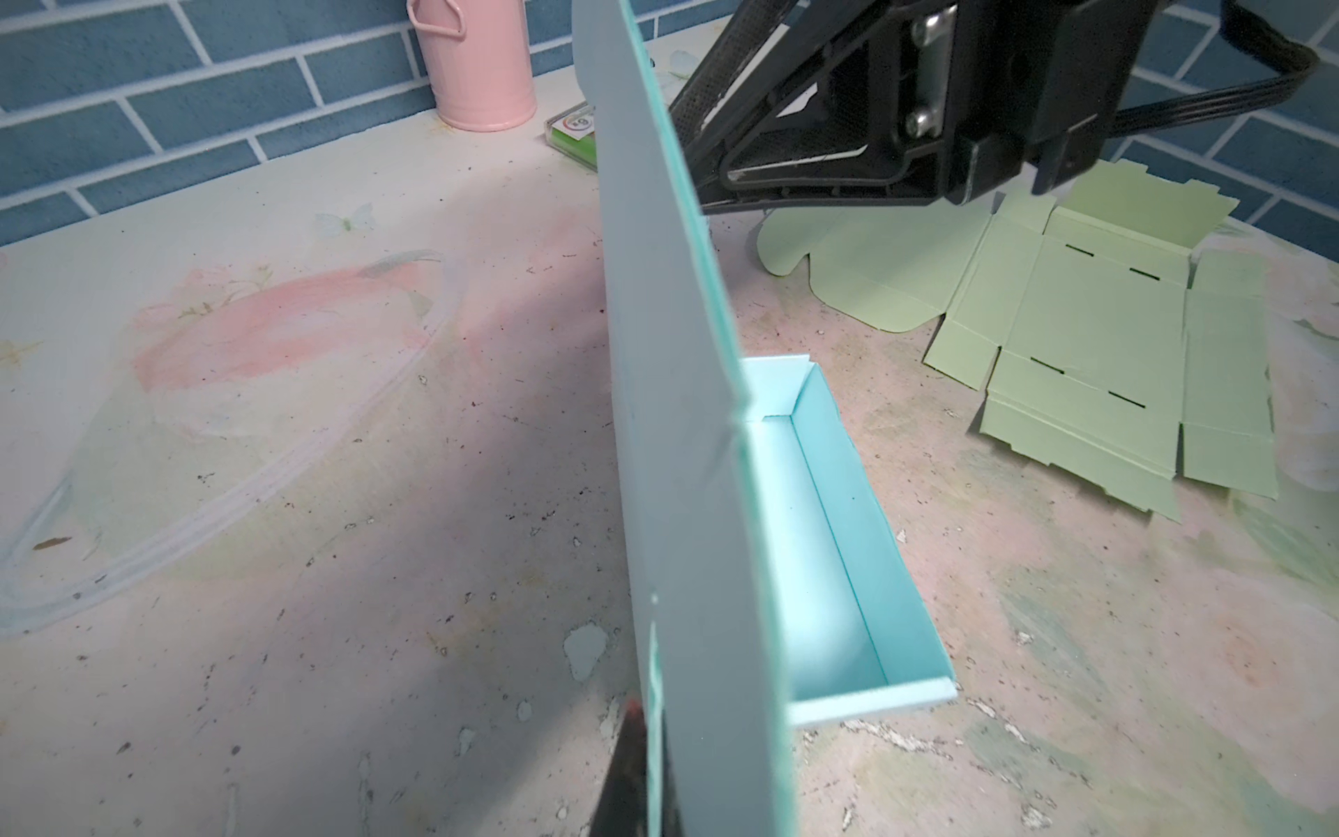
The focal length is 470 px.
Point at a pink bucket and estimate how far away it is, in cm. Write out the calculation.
Pixel: (471, 33)
Edges: (427, 68), (528, 55)
Size in pixels = √((528 − 427)² + (68 − 55)²) = 102 px
True size ≈ 8.5 cm
Depth = focal length × true size / size in pixels = 470 × 8.5 / 102 = 39.2 cm
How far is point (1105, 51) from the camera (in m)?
0.112
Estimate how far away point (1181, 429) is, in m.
0.280
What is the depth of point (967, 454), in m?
0.266
